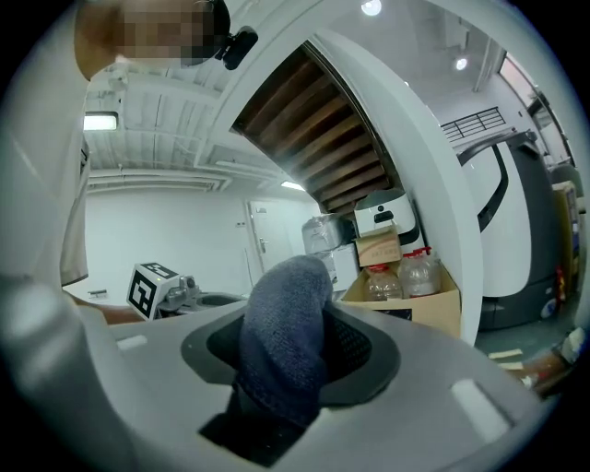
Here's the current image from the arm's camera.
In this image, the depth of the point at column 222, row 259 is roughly 234.6 centimeters.
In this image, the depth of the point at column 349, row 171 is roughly 185.7 centimeters.
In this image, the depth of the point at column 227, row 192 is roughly 270.9 centimeters.
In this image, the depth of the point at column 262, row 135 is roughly 162.3 centimeters.
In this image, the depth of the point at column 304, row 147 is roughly 174.8 centimeters.
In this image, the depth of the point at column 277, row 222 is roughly 343.9 centimeters.
